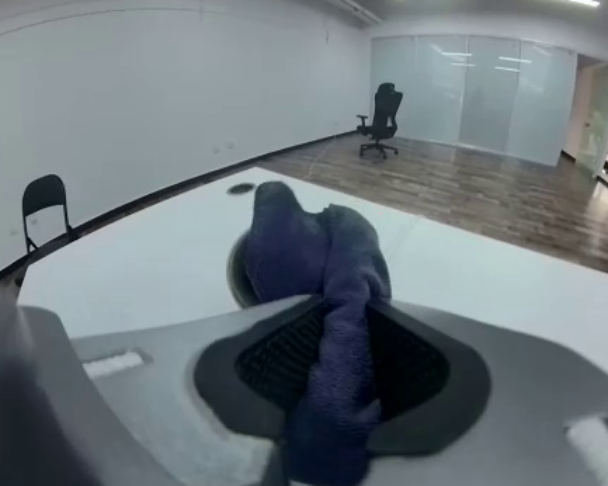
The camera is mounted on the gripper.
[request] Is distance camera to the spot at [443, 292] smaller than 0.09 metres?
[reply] no
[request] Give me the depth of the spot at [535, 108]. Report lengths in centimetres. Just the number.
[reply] 176.3
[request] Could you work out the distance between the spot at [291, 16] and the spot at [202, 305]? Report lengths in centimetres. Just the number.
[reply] 372.0
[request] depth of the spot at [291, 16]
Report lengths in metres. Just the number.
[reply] 2.016
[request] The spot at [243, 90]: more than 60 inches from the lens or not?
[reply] yes
